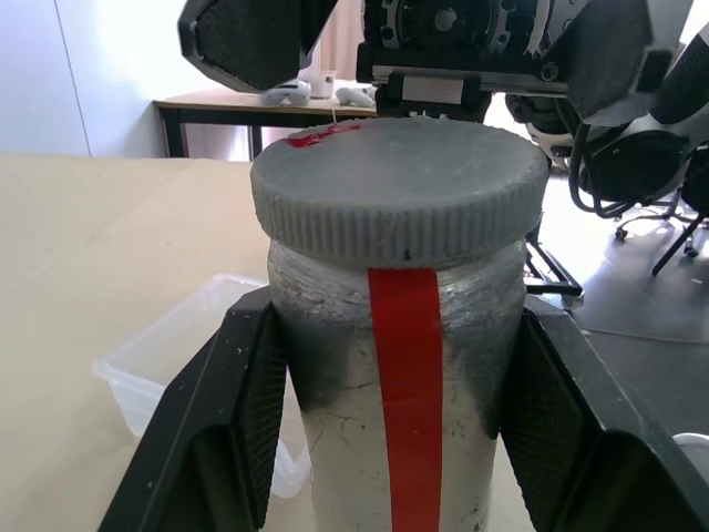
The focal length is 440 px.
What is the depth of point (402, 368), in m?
0.067
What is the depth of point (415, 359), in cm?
6.6
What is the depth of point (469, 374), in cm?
7.0
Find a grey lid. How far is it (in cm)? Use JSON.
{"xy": [358, 216], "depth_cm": 5.8}
